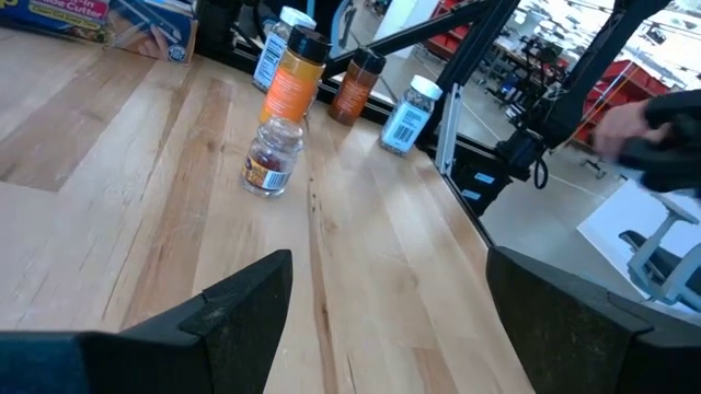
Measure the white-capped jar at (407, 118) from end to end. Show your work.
True size ≈ 10.8 cm
Edges: (390, 150), (429, 81)
Size in the image = √((429 − 390)² + (150 − 81)²) = 79 px
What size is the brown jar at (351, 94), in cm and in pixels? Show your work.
True size ≈ 10.4 cm
Edges: (338, 121), (373, 53)
Size in the image = √((373 − 338)² + (121 − 53)²) = 76 px
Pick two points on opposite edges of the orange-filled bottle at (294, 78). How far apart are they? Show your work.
True size ≈ 4.5 cm
Edges: (276, 71), (315, 87)
Size in the image = √((315 − 276)² + (87 − 71)²) = 42 px
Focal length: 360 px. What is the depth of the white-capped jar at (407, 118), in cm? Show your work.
Depth = focal length × true size / size in the image = 360 × 10.8 / 79 = 49.2 cm
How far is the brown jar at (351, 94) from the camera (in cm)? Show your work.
Depth = focal length × true size / size in the image = 360 × 10.4 / 76 = 49.3 cm
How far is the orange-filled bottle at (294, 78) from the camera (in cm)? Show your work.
Depth = focal length × true size / size in the image = 360 × 4.5 / 42 = 38.6 cm
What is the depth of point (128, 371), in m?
0.041
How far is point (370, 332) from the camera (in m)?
0.246
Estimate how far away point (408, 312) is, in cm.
27.7
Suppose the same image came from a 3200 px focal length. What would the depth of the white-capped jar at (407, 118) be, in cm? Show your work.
Depth = focal length × true size / size in the image = 3200 × 10.8 / 79 = 437.5 cm
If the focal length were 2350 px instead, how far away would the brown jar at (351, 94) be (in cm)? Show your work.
Depth = focal length × true size / size in the image = 2350 × 10.4 / 76 = 321.6 cm
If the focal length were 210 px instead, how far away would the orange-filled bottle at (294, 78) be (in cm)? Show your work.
Depth = focal length × true size / size in the image = 210 × 4.5 / 42 = 22.5 cm
